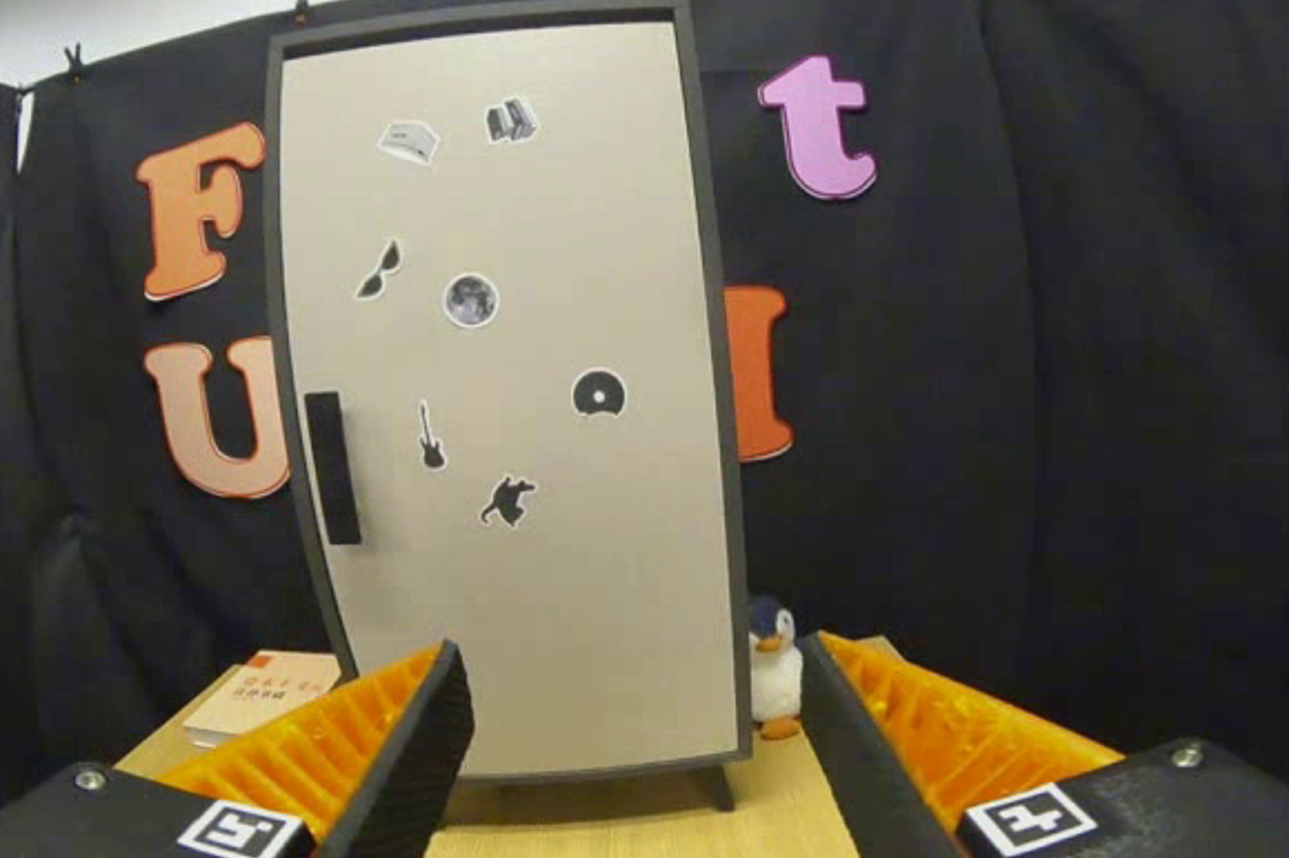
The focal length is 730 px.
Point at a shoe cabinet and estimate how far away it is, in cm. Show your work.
Position in the image: (507, 387)
Edges: (288, 430), (729, 394)
Apparent span = sqrt((729 - 288)^2 + (430 - 394)^2) = 442 px
Physical span: about 31.0 cm
Distance from the camera = focal length * physical span / apparent span = 730 * 31.0 / 442 = 51.2 cm
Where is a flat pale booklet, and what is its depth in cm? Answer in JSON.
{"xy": [263, 694], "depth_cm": 73.1}
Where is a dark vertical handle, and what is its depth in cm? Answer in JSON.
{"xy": [332, 467], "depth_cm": 46.9}
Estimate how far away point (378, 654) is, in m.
0.48
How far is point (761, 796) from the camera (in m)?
0.63
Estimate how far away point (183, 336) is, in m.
1.07
